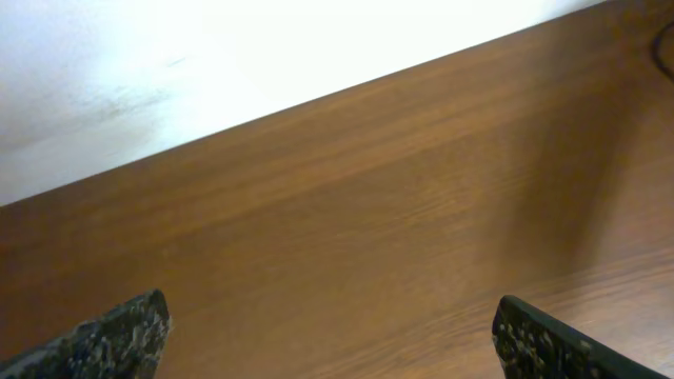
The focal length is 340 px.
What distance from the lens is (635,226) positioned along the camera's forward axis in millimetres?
465

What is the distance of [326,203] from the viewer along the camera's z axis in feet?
1.701

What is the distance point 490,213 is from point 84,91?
1.814ft

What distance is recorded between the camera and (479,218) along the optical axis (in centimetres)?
48.9

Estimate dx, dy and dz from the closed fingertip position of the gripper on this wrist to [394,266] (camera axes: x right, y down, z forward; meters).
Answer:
(0.080, 0.074, 0.385)

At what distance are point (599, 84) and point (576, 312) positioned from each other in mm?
355

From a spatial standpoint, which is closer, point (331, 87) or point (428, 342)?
point (428, 342)

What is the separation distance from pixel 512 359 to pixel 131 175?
62.2cm

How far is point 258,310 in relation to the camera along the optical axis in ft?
1.577

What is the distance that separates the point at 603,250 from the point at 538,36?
14.23 inches

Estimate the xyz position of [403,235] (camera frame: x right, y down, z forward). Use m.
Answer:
(0.095, 0.065, 0.492)

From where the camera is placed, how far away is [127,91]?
43.1 cm

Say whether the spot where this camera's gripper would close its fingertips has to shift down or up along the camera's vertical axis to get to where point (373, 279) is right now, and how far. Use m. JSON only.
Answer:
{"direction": "down", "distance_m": 0.091}

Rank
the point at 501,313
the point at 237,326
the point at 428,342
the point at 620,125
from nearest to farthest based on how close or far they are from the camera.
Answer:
1. the point at 501,313
2. the point at 428,342
3. the point at 237,326
4. the point at 620,125

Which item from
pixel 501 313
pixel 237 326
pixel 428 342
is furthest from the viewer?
pixel 237 326

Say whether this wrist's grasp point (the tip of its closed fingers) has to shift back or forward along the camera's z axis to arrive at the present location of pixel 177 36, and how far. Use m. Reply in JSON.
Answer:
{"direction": "forward", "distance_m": 0.287}

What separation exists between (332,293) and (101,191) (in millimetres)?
419

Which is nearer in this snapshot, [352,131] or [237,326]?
[237,326]

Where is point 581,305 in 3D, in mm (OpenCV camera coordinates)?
(318, 151, 441)

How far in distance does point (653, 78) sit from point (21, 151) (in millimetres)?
941

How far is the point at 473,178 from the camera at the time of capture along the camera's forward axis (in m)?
0.508

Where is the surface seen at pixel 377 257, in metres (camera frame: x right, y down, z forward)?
(0.056, 0.096, 0.486)

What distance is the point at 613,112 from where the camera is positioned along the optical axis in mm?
519

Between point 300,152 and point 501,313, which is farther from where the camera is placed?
point 300,152

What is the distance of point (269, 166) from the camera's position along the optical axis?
1.794ft

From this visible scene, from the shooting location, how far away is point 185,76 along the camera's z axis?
0.440m

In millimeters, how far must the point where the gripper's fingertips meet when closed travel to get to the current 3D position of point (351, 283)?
397
